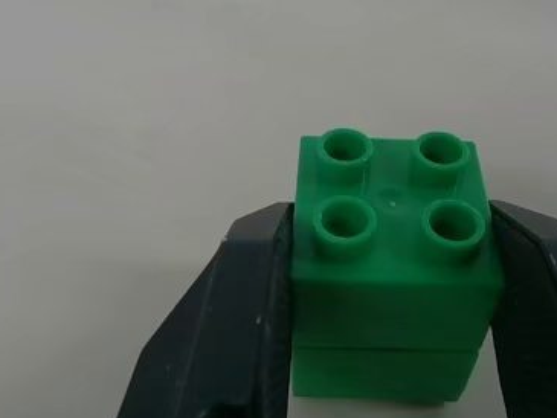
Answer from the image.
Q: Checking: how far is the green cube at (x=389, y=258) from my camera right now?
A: 8.7 cm
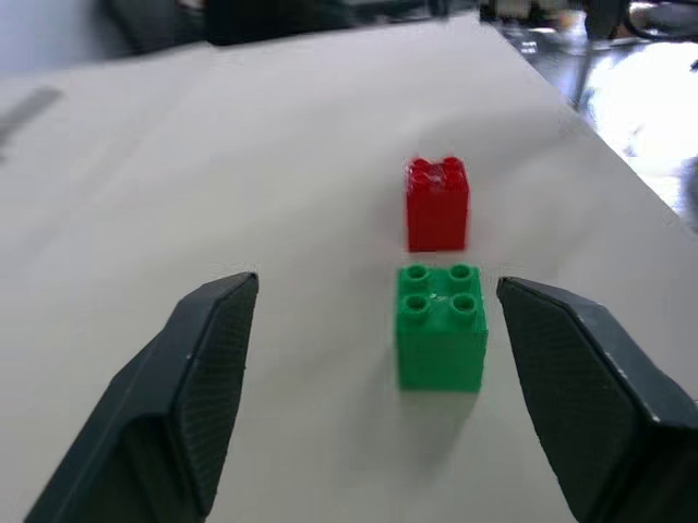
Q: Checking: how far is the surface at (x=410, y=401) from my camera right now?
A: 16.9 cm
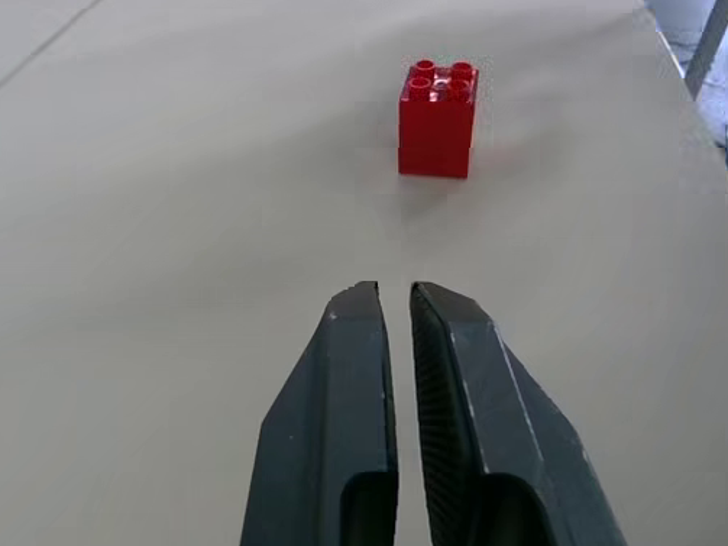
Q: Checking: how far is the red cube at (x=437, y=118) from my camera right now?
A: 24.4 cm
